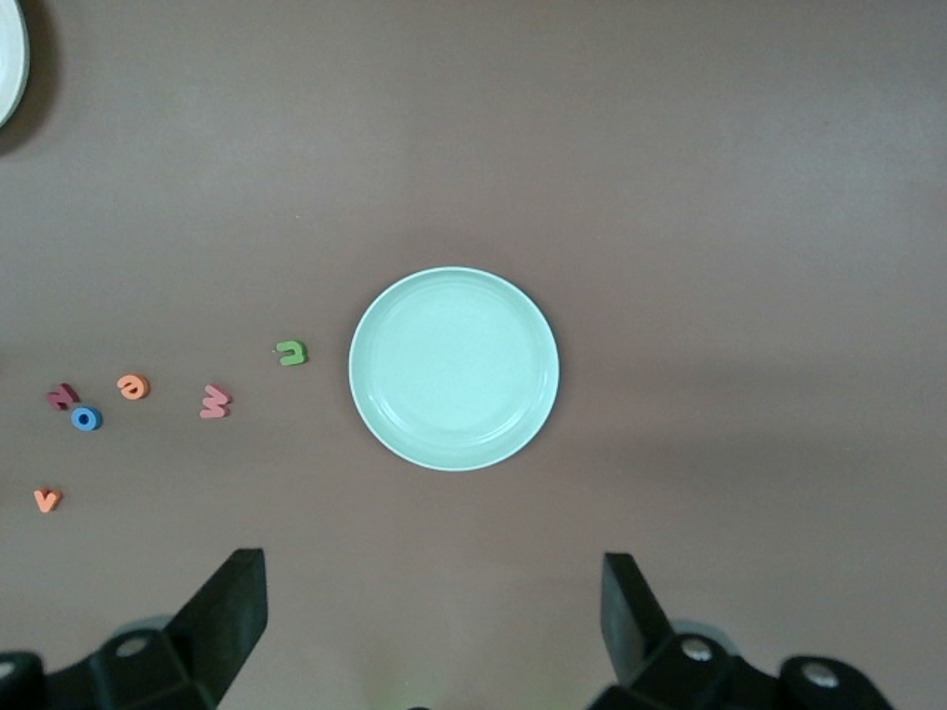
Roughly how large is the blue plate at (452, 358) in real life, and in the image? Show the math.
Physical size ≈ 19.7 cm
Opposite edges: (349, 369), (558, 369)
Size in pixels = 558 - 349 = 209 px
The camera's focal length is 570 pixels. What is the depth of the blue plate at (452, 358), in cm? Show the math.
Depth = focal length × physical size / size in pixels = 570 × 19.7 / 209 = 53.7 cm
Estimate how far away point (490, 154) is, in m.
0.52
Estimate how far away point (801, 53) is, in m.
0.50
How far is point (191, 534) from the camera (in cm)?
61.3
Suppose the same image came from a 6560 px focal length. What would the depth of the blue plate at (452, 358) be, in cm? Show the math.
Depth = focal length × physical size / size in pixels = 6560 × 19.7 / 209 = 618.3 cm
